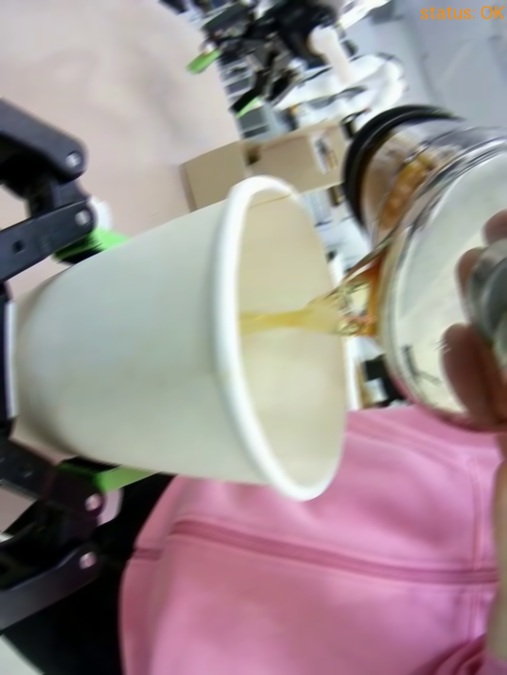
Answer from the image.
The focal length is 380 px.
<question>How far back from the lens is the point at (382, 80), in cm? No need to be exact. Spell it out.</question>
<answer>One hundred sixty-nine centimetres.</answer>
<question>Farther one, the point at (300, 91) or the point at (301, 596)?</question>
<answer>The point at (300, 91).</answer>
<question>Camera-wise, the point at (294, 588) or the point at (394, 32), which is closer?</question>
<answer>The point at (294, 588).</answer>
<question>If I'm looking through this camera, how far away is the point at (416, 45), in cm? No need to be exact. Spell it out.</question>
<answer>Four hundred fifty-five centimetres.</answer>
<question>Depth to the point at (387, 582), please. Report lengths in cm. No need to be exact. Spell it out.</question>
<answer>Eighteen centimetres.</answer>
